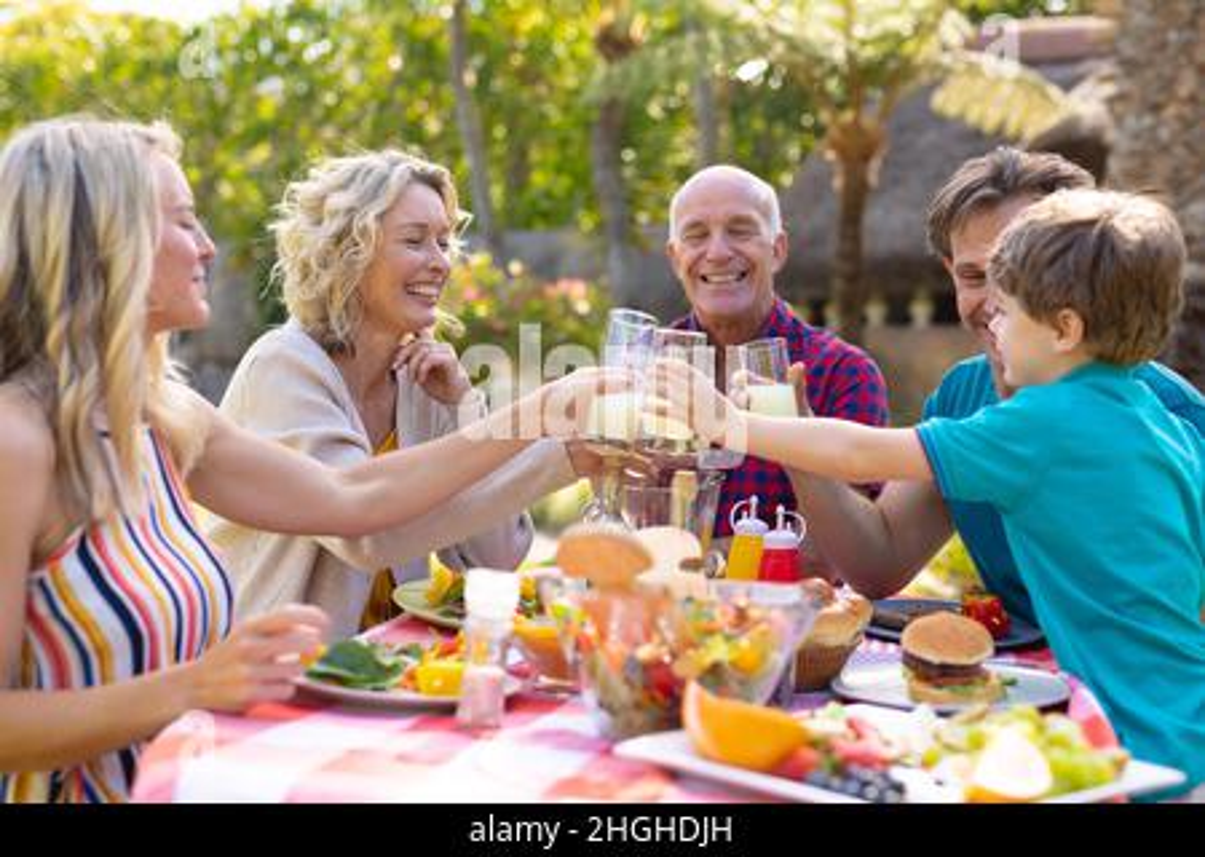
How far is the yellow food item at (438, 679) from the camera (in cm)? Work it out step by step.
Edges: (413, 677), (463, 677)
Real span ≈ 7.4 cm
Apparent span = 463 - 413 = 50 px
Focal length ≈ 1670 px
Depth = focal length · real span / apparent span = 1670 · 7.4 / 50 = 247.2 cm
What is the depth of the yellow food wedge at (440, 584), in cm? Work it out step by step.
Edges: (437, 558), (431, 604)
Real span ≈ 8.7 cm
Apparent span = √((437 - 431)² + (604 - 558)²) = 46 px
Depth = focal length · real span / apparent span = 1670 · 8.7 / 46 = 315.8 cm
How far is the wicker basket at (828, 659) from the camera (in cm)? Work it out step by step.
Edges: (795, 690), (862, 637)
Real span ≈ 13.5 cm
Apparent span = √((862 - 795)² + (690 - 637)²) = 85 px
Depth = focal length · real span / apparent span = 1670 · 13.5 / 85 = 265.2 cm
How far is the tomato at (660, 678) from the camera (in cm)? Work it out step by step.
Edges: (661, 662), (661, 697)
Real span ≈ 4.7 cm
Apparent span = 697 - 662 = 35 px
Depth = focal length · real span / apparent span = 1670 · 4.7 / 35 = 224.3 cm
